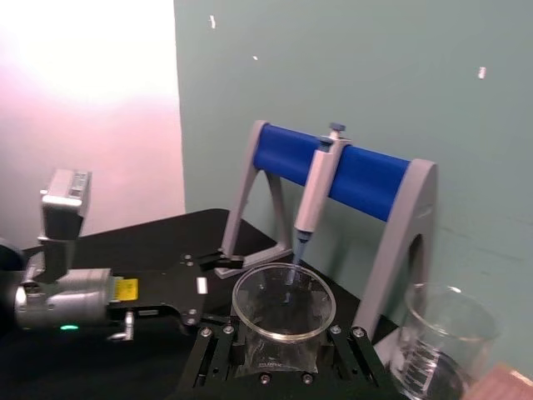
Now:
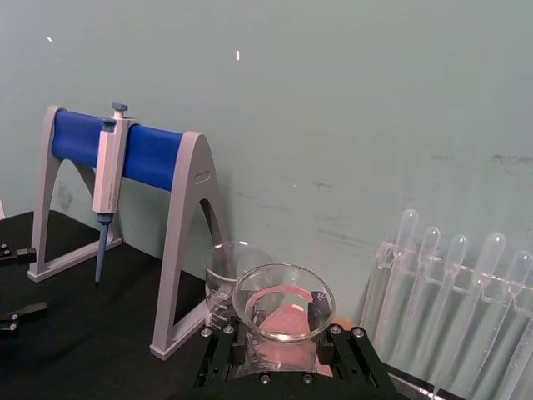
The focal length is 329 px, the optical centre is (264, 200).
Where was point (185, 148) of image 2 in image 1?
[412, 178]
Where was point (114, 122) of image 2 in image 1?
[331, 143]
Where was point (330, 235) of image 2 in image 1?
out of view
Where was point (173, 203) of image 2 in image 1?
[389, 234]
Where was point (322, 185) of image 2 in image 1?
out of view
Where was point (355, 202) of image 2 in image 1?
out of view
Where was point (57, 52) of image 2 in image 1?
[260, 69]
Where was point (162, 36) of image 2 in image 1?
[380, 52]
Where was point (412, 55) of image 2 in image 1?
out of view
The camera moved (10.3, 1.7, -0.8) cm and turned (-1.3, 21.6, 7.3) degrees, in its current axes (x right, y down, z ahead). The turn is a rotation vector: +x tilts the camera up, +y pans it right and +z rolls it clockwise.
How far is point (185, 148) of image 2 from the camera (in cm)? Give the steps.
Match in image 1: (412, 178)
Lens distortion: small
With the camera's turn undone = (412, 178) rotated by (1.3, -21.6, -7.3) degrees = (276, 163)
Shift in x = 276 - 185 = 91 px
Pixels from centre = 276 - 264 = 12 px
Depth = (focal length · move right - pixels from centre · move ahead) / shift = (329 · 10.3 - 12 · (-0.8)) / 91 = (3388.7 - (-9.6)) / 91 = 3398.3 / 91 = 37.3 cm
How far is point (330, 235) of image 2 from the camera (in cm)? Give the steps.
Match in image 1: out of view, so can't triangulate
Estimated depth ≈ 41.6 cm
